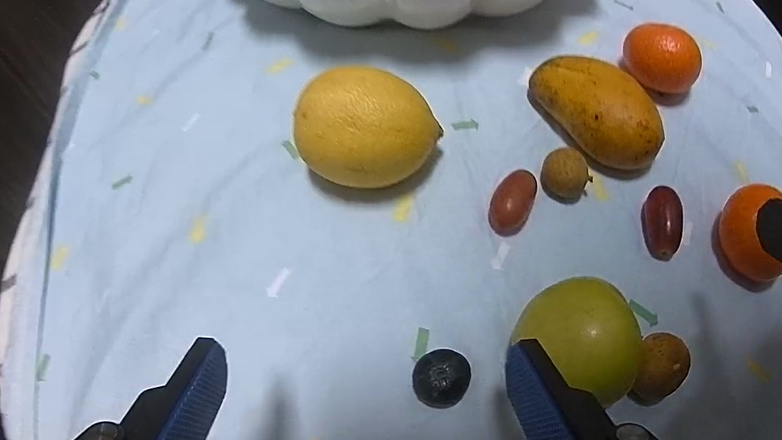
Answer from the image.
Operator: If the lemon shifted slightly left in the frame, would the horizontal distance between the lemon and the green apple shrink?
Robot: no
Operator: If this photo were printed on thin paper and viewed through the back against a light, would the green apple appear to the left or right of the lemon?
Robot: left
Operator: The left gripper takes the lemon and the right gripper takes the blueberry, both held across their width. Which gripper is opened further, left arm or right arm?
Robot: left arm
Operator: If I push the mango from its left side, will it move toward the centre or away from the centre of the photo?
Robot: away from the centre
Operator: Suppose someone pokes the mango so it slides right in the picture; does it go toward the centre or away from the centre of the frame?
Robot: away from the centre
